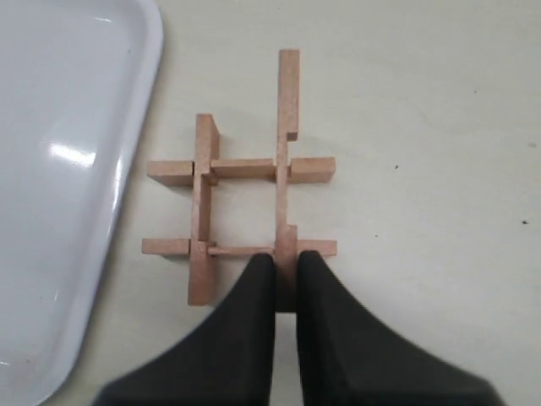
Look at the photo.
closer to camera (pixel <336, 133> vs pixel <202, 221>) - Pixel <202, 221>.
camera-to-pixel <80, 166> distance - 7 inches.
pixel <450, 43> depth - 8 inches.
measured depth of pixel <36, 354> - 7 inches.
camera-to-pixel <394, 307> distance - 7 inches.
